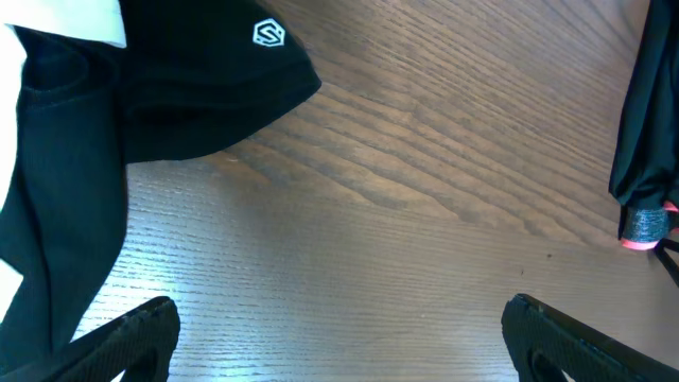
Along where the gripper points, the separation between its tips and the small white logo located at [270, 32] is 14.0 cm.
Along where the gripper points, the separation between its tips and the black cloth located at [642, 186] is 25.8 cm.
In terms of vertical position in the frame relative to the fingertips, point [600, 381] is further down.
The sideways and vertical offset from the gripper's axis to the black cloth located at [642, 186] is 31.9 cm to the right and 8.2 cm down.
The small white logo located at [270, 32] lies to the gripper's left.
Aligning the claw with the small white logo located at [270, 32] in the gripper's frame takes 4.0 cm to the left and 6.8 cm up.
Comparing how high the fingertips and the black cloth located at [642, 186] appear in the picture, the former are lower.
